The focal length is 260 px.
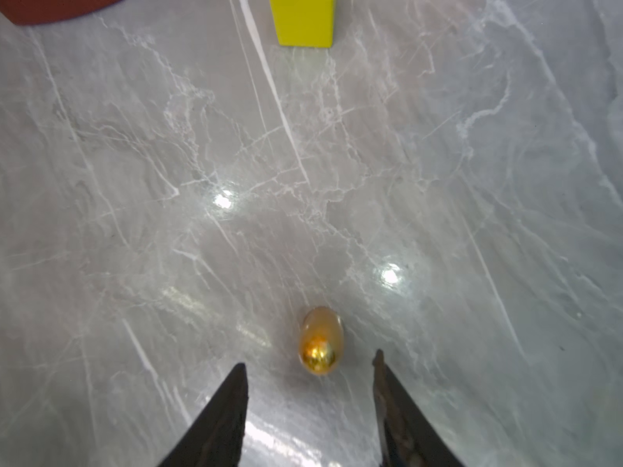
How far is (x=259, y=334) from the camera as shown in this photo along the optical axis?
5.12 inches

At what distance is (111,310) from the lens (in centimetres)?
13.6

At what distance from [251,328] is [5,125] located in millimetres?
181

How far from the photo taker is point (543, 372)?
0.12m

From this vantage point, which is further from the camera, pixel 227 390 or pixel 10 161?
pixel 10 161

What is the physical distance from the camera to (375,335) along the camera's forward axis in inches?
5.01

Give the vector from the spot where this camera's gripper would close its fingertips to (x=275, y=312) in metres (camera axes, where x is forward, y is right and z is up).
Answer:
(0.035, -0.018, 0.012)

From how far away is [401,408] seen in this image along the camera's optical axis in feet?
0.24

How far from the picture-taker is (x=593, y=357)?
12.1 centimetres

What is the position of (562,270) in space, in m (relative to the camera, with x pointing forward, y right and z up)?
(0.125, 0.120, -0.016)

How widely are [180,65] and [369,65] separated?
0.11 meters

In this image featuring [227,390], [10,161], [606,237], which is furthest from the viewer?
[10,161]

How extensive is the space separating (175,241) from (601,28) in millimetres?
249

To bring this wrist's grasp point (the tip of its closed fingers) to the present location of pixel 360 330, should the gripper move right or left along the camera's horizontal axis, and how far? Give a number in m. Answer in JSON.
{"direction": "right", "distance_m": 0.023}

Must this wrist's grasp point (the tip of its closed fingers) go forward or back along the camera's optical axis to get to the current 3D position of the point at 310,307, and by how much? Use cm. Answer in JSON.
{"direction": "forward", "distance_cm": 3.4}

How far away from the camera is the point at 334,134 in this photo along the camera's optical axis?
0.457 feet

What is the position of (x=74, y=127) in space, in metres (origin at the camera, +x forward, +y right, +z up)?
(0.148, -0.135, 0.056)

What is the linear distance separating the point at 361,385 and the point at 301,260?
62mm

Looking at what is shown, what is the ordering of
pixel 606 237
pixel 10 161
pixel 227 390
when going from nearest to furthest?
pixel 227 390
pixel 606 237
pixel 10 161

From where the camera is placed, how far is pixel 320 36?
135mm

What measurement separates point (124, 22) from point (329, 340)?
0.665ft

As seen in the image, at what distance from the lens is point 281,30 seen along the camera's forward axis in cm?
13.4

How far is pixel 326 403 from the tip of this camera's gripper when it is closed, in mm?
40

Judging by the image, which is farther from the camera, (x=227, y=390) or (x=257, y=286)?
(x=257, y=286)

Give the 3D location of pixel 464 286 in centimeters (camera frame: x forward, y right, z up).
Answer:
(12.7, 7.4, -2.4)

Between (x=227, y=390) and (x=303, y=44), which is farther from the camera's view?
(x=303, y=44)

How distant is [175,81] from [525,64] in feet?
0.63
